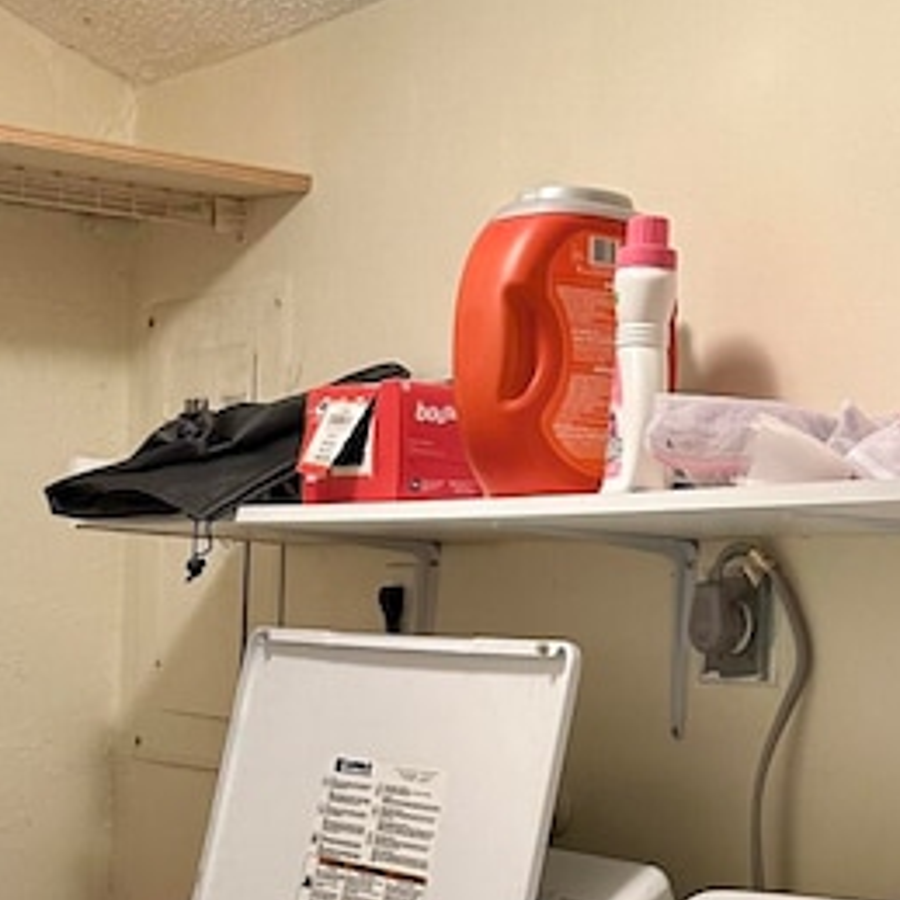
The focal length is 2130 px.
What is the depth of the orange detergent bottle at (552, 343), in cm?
207.8
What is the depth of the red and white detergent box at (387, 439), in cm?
224.0
